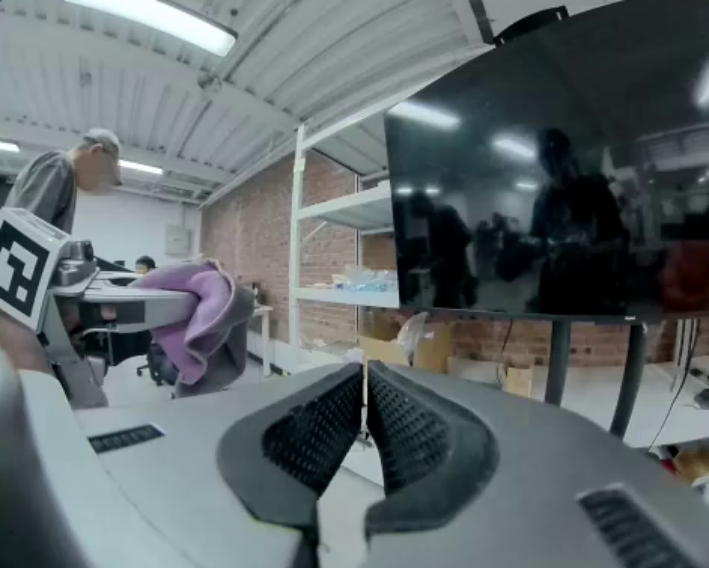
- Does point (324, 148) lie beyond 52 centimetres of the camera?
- Yes.
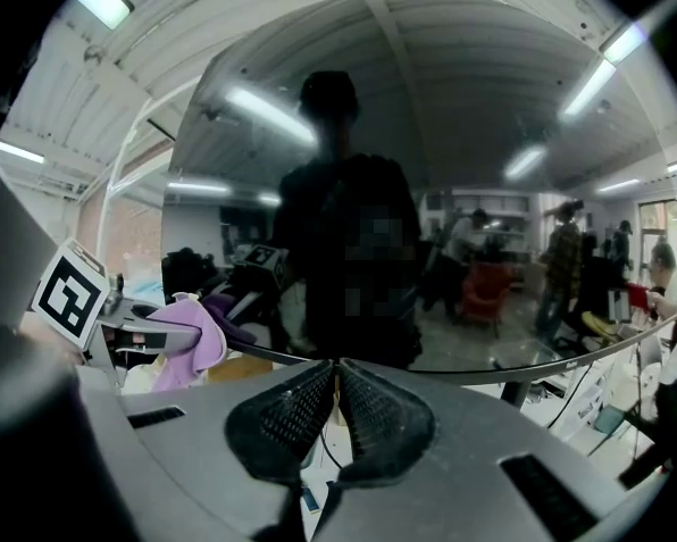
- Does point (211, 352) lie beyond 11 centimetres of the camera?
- Yes.
